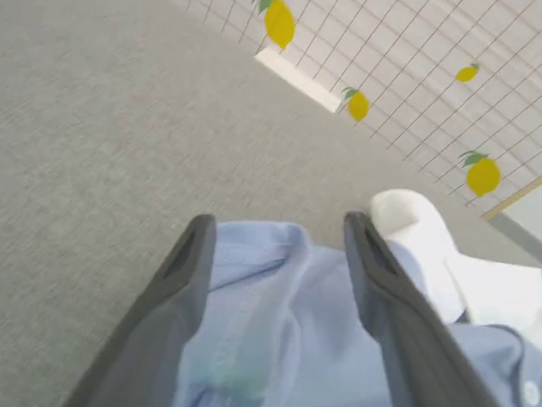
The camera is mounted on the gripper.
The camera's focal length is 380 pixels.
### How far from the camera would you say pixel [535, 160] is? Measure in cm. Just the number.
78.7

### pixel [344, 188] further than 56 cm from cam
No.

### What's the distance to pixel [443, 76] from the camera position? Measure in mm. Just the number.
754

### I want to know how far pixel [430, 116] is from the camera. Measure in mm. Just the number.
811

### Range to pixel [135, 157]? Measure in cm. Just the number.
22.1

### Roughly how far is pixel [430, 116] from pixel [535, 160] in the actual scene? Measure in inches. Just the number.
9.3

